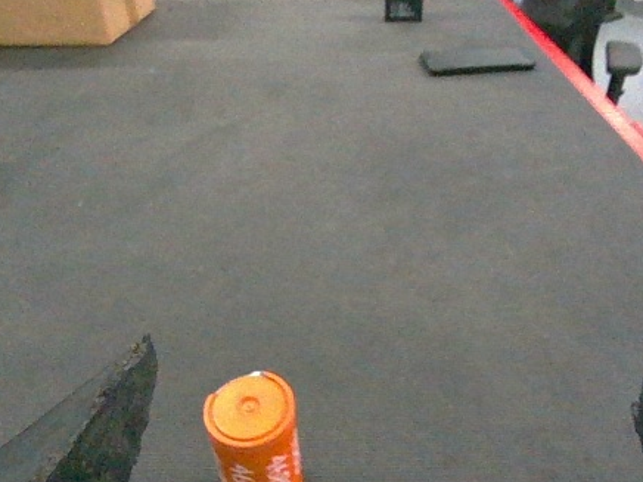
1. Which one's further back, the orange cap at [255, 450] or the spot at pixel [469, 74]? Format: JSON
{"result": "spot at pixel [469, 74]"}
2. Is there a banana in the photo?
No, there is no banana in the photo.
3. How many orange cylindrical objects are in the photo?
There is one orange cylindrical object.
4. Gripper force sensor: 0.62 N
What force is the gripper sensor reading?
0.62 N
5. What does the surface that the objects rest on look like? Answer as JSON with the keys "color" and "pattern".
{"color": "dark gray", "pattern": "plain"}
